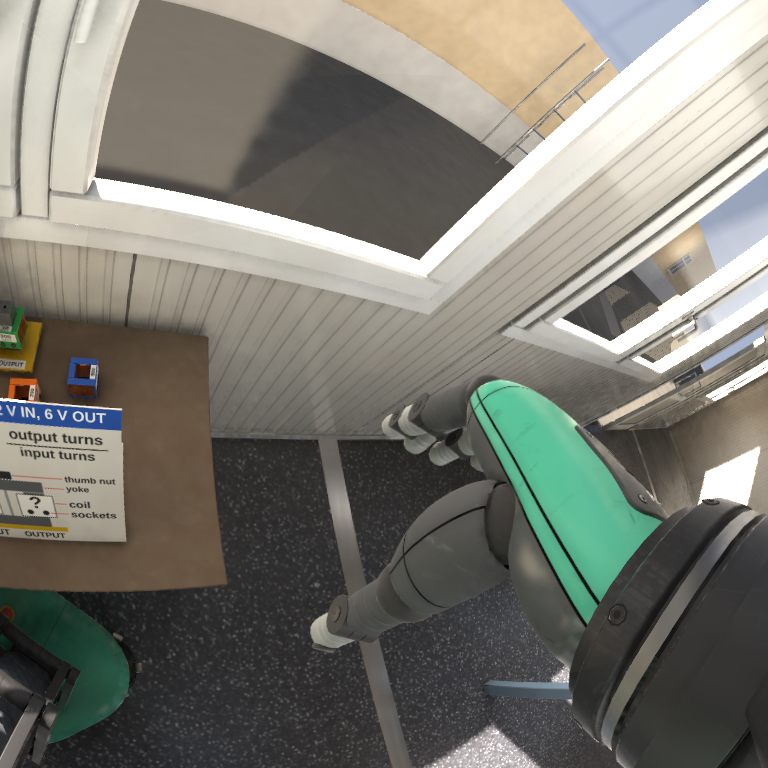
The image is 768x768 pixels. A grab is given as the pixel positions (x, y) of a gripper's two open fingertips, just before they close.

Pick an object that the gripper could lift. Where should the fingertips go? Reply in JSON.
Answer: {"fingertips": [[65, 377], [101, 380]]}

